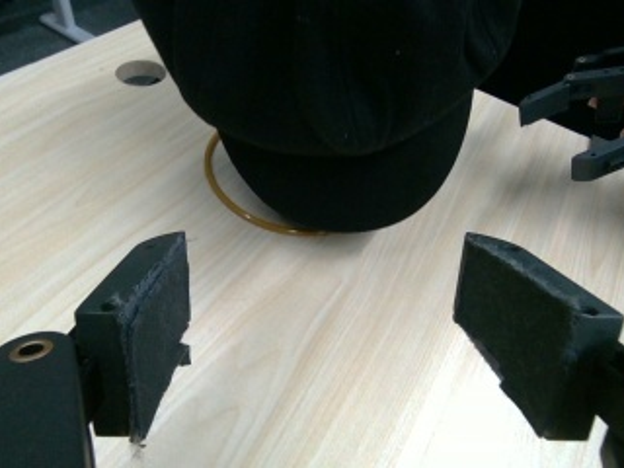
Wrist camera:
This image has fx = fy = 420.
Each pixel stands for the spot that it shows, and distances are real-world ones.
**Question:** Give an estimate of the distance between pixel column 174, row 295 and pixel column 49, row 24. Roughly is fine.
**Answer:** approx. 2000mm

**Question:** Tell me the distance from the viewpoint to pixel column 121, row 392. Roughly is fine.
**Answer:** approx. 69mm

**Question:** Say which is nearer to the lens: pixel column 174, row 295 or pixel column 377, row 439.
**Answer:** pixel column 174, row 295

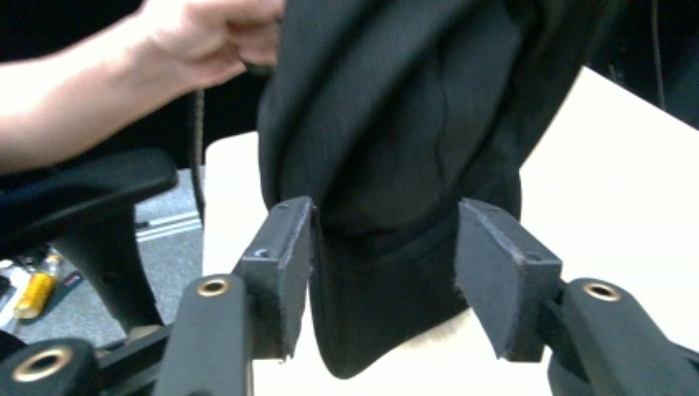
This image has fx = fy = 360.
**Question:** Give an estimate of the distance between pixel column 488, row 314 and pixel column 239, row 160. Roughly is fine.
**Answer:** approx. 428mm

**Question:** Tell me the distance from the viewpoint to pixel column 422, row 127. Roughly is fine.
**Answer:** approx. 158mm

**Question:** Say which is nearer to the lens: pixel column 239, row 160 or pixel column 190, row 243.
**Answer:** pixel column 239, row 160

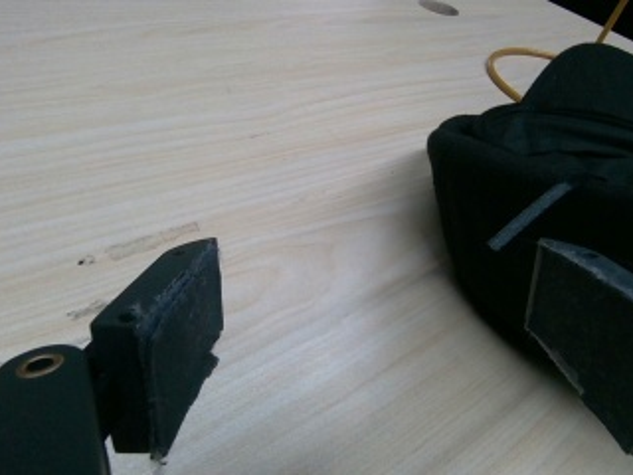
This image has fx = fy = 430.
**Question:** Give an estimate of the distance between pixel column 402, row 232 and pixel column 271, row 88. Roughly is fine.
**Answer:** approx. 151mm

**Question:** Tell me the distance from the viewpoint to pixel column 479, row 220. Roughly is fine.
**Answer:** approx. 175mm

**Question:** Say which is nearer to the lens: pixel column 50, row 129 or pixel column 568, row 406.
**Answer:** pixel column 568, row 406

